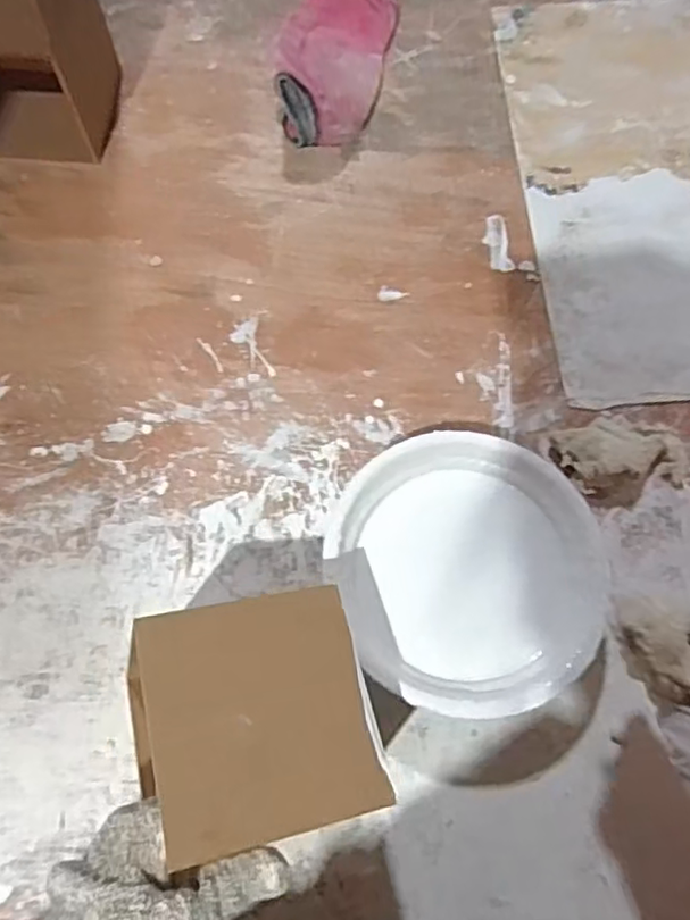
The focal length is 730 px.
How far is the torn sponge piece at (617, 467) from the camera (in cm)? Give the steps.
Opposite edges: (548, 457), (687, 457)
True span ≈ 9.9 cm
Span in the image = 687 − 548 = 139 px
Distance from the camera = focal length × true span ÷ span in the image = 730 × 9.9 ÷ 139 = 52.0 cm
